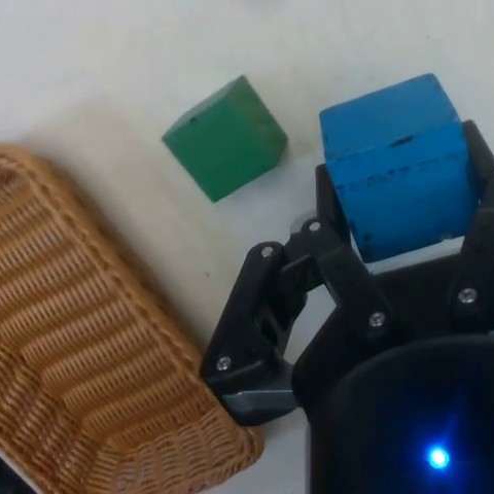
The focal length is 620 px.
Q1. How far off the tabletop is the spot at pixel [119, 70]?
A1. around 0.0cm

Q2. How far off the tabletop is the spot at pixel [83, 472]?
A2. around 4.1cm

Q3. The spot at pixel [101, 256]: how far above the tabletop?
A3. around 6.0cm

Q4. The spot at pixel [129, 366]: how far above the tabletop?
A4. around 1.6cm

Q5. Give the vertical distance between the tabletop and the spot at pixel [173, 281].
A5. around 0.0cm

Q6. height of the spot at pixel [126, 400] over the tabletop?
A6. around 1.7cm

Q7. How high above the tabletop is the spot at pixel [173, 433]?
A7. around 1.7cm

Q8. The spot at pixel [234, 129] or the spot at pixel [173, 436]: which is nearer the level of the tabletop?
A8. the spot at pixel [173, 436]

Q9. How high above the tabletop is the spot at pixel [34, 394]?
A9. around 2.6cm

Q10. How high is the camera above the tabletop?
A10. around 39.1cm

